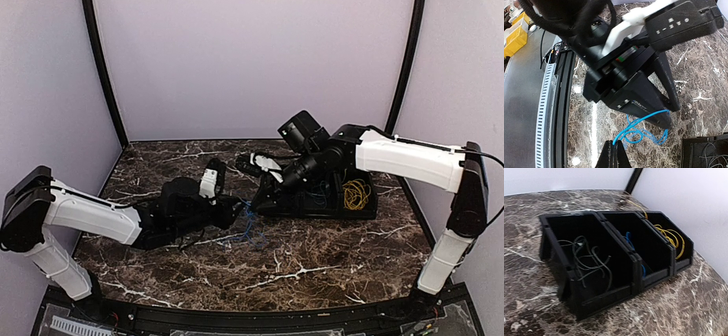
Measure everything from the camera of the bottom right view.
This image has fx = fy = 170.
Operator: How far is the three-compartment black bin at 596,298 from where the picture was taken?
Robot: Around 23.3 cm.
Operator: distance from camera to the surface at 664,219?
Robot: Somewhere near 47.5 cm.
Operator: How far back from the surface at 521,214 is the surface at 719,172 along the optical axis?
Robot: About 14.7 cm.
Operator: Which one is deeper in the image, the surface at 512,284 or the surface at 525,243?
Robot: The surface at 525,243, I'd say.
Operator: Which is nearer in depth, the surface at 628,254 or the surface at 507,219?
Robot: The surface at 628,254 sits closer.
